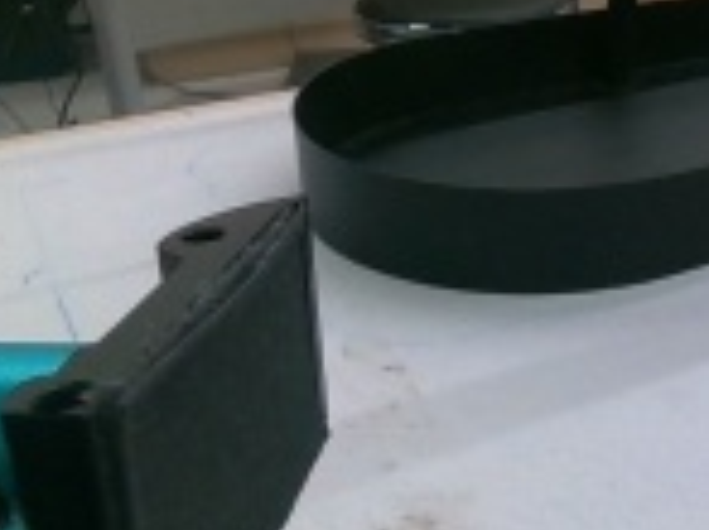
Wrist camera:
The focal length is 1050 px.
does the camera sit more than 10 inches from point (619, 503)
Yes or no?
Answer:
No
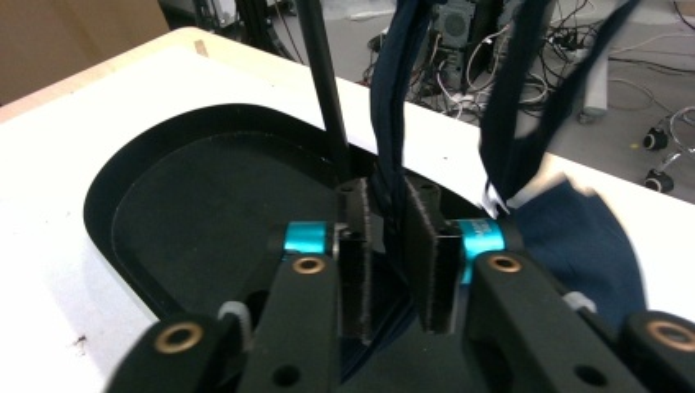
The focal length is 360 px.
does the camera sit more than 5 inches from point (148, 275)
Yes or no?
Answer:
Yes
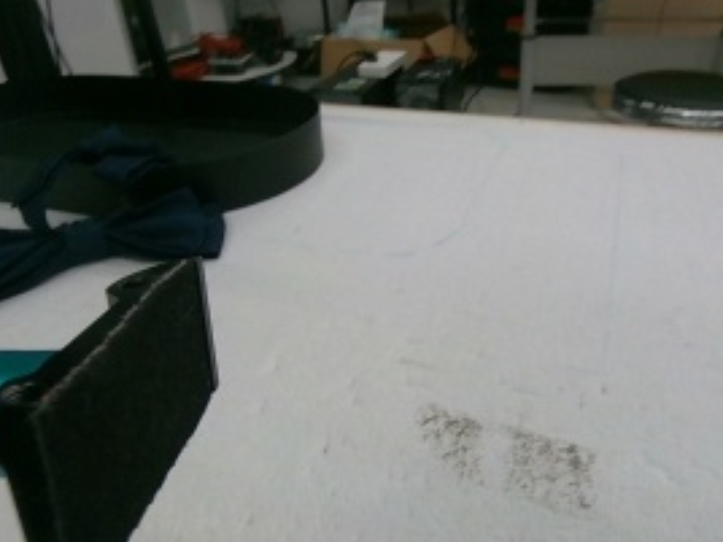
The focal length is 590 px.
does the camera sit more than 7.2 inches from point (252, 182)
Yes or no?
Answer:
Yes
